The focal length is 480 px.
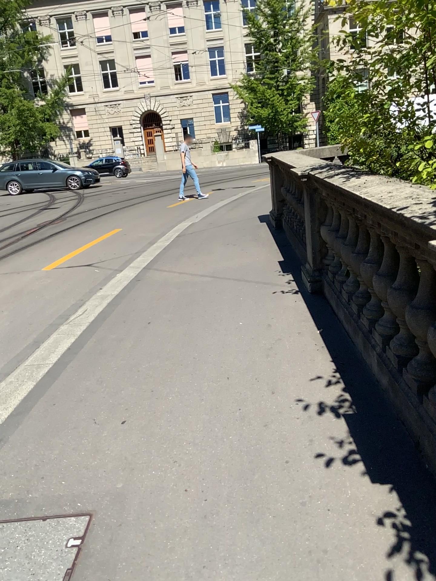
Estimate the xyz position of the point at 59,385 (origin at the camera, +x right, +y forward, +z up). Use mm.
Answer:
(-1038, 3139, -631)

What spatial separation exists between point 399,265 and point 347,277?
1.27 meters

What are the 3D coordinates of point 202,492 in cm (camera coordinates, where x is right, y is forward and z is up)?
(-7, 205, -86)

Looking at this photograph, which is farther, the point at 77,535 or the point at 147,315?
the point at 147,315

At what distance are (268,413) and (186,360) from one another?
90cm

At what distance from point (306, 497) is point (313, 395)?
2.59 feet

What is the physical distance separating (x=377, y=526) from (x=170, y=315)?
2724 mm

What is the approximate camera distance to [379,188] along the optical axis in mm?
2371

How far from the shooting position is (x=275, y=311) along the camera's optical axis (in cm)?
402

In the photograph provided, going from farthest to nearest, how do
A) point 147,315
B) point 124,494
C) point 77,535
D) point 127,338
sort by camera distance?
point 147,315, point 127,338, point 124,494, point 77,535

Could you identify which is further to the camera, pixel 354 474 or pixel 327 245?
pixel 327 245

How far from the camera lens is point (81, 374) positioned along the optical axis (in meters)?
3.27

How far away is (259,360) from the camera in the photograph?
317cm

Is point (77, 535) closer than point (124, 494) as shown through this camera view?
Yes

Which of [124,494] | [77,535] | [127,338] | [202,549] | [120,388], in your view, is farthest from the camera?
[127,338]

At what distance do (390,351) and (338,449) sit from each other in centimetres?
60

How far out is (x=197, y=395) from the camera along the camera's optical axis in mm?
2822

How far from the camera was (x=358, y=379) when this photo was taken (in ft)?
9.10

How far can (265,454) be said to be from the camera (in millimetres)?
2229

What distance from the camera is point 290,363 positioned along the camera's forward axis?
3.08 metres

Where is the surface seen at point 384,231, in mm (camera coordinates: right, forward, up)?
(790, 2316, 275)

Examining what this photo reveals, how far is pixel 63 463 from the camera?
2.36m

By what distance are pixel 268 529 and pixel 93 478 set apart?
0.87m
